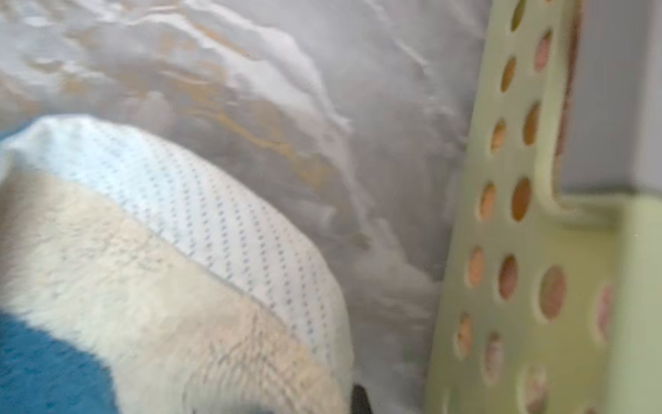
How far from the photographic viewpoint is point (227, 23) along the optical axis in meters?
0.12

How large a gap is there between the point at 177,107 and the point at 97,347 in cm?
5.8

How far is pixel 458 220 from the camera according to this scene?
0.12 m

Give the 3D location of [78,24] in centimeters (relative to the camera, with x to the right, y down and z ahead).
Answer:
(-6.8, -4.6, 11.2)

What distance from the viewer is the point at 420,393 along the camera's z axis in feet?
0.40

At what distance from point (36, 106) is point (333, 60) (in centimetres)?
8.0

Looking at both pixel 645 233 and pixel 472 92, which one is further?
pixel 472 92

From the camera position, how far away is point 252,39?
0.12 m

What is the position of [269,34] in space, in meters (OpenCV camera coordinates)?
(-0.018, -0.046, 0.118)

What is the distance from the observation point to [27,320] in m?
0.10

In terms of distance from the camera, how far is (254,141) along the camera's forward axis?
11.7cm

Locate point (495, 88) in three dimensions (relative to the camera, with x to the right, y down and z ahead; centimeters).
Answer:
(4.2, -2.9, 10.7)

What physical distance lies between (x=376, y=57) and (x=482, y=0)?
37mm

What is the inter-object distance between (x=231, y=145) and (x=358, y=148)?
1.38 inches

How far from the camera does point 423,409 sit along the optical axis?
0.12 meters

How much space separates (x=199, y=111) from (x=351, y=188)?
0.152 feet

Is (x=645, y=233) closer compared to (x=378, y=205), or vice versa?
(x=645, y=233)

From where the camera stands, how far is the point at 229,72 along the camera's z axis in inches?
4.59

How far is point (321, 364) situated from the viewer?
0.08 m

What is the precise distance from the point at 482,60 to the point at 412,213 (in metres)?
0.05

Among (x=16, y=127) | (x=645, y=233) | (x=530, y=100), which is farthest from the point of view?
(x=16, y=127)

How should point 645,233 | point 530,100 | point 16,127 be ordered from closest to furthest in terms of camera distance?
1. point 645,233
2. point 530,100
3. point 16,127
